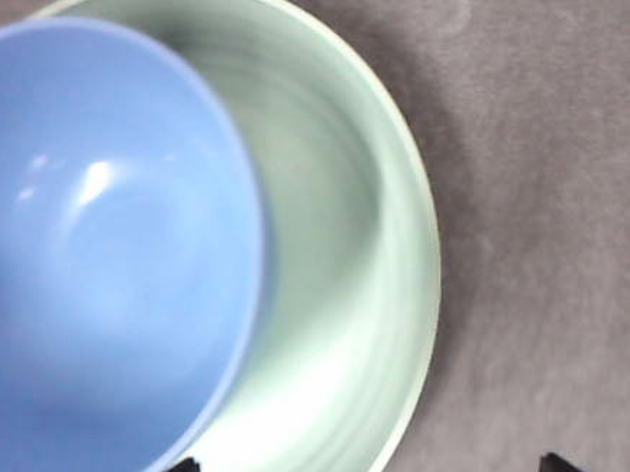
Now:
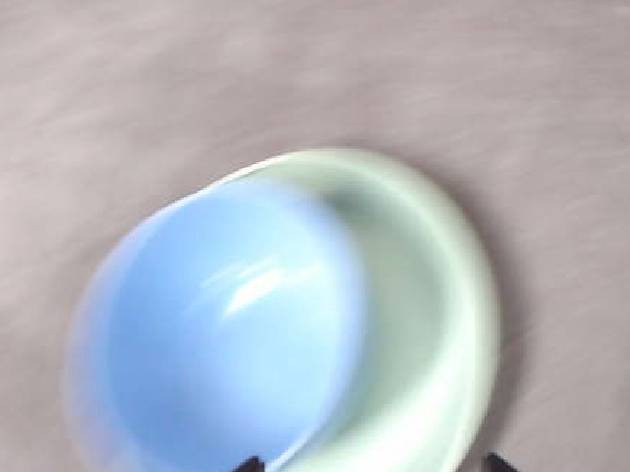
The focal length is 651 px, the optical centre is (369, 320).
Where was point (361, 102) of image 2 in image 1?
out of view
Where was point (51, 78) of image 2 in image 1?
out of view
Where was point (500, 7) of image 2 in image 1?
out of view
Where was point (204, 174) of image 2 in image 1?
out of view
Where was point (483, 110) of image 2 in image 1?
out of view
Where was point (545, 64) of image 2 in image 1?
out of view
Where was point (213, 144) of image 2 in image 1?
out of view
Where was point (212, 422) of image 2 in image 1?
out of view
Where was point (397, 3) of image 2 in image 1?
out of view
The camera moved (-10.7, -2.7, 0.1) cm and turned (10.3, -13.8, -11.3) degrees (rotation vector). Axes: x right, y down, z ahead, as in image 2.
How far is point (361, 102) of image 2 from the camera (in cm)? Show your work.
Match in image 1: out of view, so can't triangulate
Depth by eye ≈ 34.2 cm
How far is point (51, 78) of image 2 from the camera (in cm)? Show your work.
Match in image 1: out of view, so can't triangulate
Depth by eye ≈ 46.3 cm
